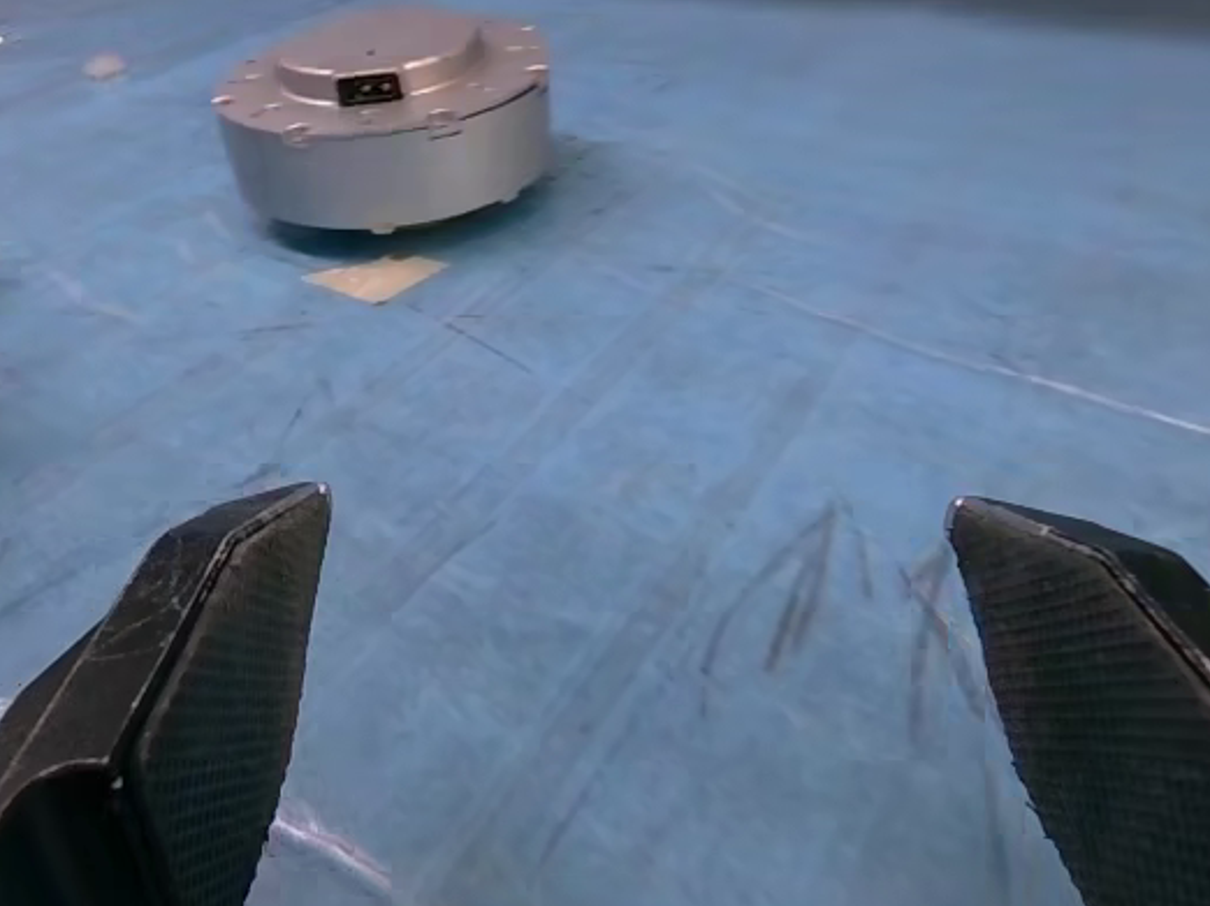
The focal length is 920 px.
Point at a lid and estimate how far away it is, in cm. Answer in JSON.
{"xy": [378, 52], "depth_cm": 23.7}
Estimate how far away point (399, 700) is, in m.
0.132
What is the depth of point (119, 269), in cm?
24.9
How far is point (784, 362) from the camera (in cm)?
19.1
